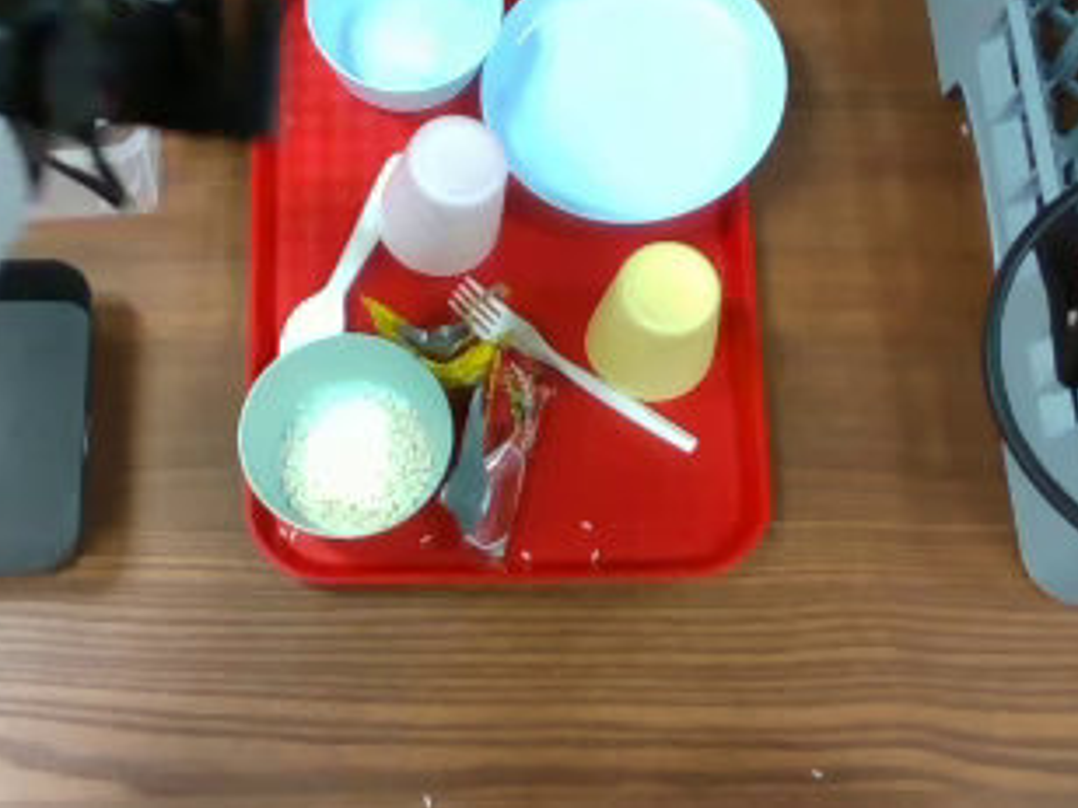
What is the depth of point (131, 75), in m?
0.66
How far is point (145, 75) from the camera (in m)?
0.68
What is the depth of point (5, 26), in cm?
52.0
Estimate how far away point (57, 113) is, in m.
0.55
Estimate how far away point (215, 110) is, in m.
0.70
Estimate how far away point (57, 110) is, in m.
0.55
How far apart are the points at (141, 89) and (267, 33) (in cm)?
6.5
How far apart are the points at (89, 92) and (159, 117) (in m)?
0.12
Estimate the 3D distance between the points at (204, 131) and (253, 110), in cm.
2.7
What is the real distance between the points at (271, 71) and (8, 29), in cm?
20.3
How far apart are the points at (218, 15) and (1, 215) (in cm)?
19.4
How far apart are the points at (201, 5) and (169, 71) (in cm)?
3.2
